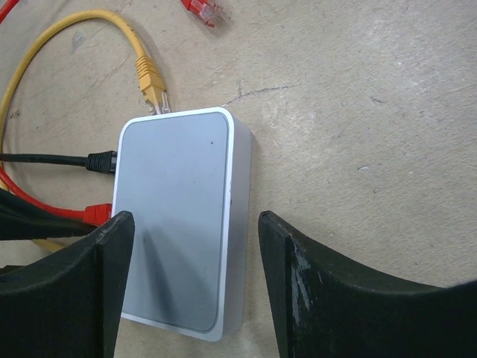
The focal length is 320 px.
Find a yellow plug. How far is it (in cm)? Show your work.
Pixel: (150, 81)
Edges: (140, 90), (162, 80)
Span in pixels = √((162 - 140)² + (90 - 80)²) = 24 px
Physical span ≈ 1.5 cm
Distance = focal length · physical span / span in pixels = 320 · 1.5 / 24 = 20.0 cm
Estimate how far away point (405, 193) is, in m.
0.127
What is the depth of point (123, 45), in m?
0.221
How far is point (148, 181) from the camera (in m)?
0.165
